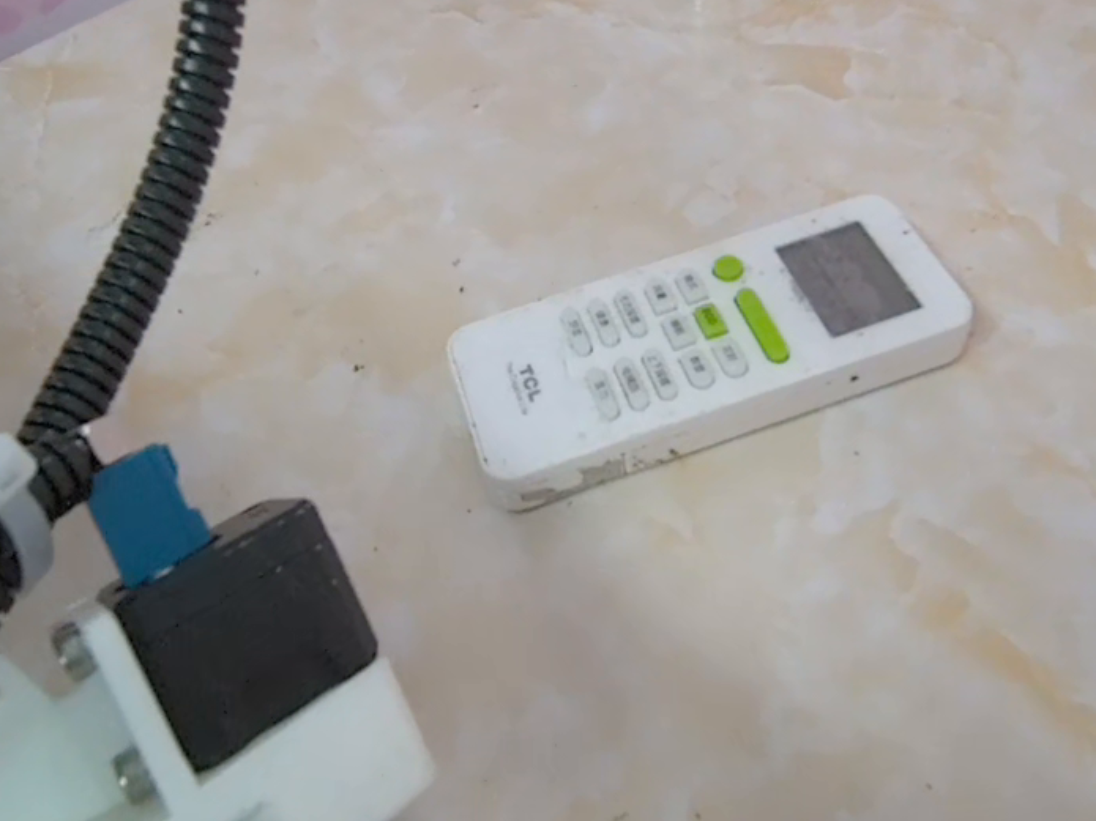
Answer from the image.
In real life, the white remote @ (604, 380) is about 139 millimeters long.
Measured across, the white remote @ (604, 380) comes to 55 millimeters.
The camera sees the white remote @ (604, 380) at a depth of 288 millimeters.
